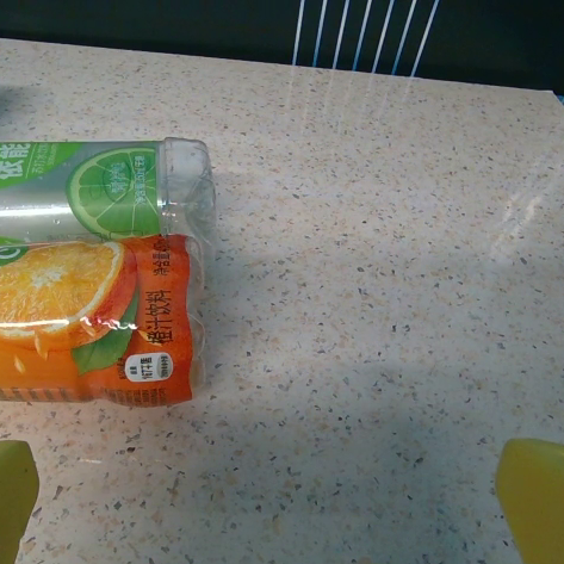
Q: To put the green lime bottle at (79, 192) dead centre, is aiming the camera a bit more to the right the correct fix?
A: No.
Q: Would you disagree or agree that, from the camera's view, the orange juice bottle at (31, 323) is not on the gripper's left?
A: Disagree.
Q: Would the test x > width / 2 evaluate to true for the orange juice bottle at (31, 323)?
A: No.
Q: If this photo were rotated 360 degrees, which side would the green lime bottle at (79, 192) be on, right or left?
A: Left.
